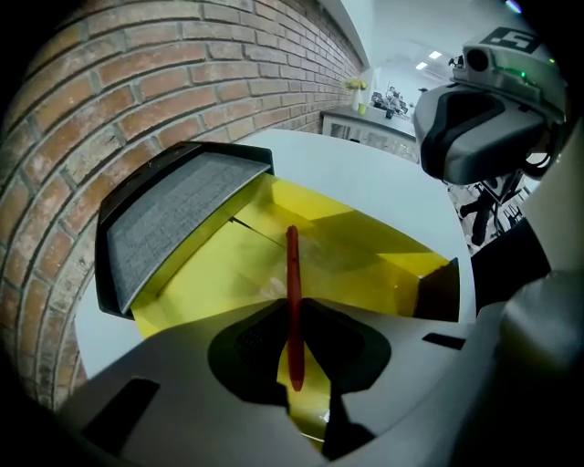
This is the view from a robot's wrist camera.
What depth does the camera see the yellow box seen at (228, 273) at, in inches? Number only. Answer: 5.0
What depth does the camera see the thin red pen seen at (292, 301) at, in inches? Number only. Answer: 4.1
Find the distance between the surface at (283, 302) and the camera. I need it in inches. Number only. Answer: 3.9
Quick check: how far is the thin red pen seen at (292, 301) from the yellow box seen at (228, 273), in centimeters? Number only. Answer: 7.0
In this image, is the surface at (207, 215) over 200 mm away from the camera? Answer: No.
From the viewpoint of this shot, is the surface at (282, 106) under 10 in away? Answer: No.
